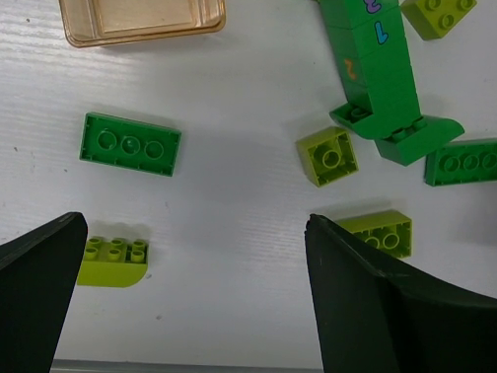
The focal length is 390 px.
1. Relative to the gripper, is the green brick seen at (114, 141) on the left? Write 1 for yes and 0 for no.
1
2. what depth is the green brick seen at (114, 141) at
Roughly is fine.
260 millimeters
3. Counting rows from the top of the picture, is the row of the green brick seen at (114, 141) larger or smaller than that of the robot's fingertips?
smaller
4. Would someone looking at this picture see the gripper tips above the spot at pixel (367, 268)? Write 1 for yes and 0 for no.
1
